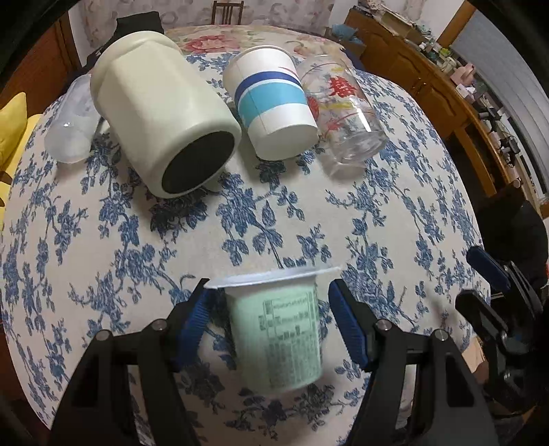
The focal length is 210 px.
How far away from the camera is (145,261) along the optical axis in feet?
0.41

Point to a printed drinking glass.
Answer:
[346,113]

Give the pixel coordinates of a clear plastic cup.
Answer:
[68,127]

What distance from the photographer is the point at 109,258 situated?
0.12 metres

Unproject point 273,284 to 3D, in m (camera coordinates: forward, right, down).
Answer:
(0.097, 0.000, 0.026)

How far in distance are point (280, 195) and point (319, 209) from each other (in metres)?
0.03

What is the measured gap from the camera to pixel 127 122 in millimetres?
87

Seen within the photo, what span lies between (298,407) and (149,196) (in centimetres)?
19.3

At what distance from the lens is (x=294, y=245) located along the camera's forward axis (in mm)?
150

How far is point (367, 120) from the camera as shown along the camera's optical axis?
5.66 inches

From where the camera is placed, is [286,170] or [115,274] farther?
[286,170]

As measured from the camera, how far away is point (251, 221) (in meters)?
0.15

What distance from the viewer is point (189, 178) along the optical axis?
12.4cm

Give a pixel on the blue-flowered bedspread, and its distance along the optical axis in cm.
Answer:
(103, 240), 12.0 cm

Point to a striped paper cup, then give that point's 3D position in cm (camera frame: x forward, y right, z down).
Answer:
[271,103], at (12.4, -0.1, -8.4)

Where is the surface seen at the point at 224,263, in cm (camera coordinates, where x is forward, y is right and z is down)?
(13.7, -3.3, 2.4)

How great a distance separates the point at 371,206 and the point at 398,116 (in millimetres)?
195

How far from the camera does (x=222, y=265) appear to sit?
0.445 ft

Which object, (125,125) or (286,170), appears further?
(286,170)

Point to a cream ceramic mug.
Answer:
(161, 113)

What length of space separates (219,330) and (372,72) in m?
1.83

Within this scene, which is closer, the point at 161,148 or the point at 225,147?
the point at 161,148
